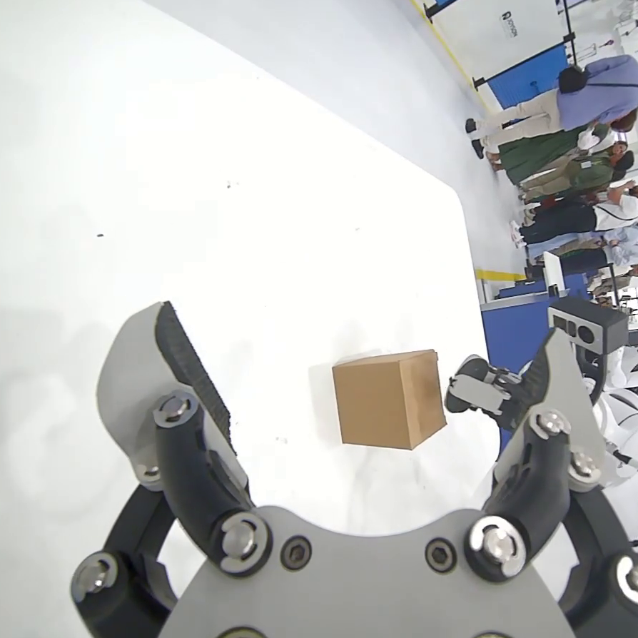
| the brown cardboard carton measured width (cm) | 10.6 |
